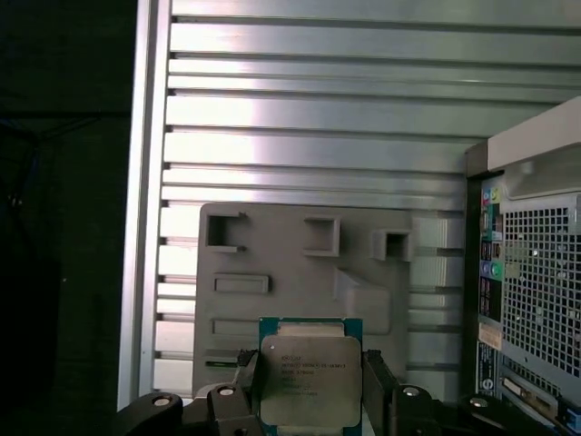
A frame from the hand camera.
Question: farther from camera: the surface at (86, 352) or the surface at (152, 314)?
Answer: The surface at (86, 352).

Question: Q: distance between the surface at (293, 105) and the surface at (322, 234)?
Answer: 139 mm.

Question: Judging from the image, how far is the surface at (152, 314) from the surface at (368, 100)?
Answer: 319 mm.

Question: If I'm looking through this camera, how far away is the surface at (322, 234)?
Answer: 368 mm.

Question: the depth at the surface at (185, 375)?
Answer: 373 mm.

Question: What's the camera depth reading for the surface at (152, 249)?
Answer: 377 mm.

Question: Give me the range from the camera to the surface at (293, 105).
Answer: 379 mm.

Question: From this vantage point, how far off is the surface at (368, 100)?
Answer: 378 mm.

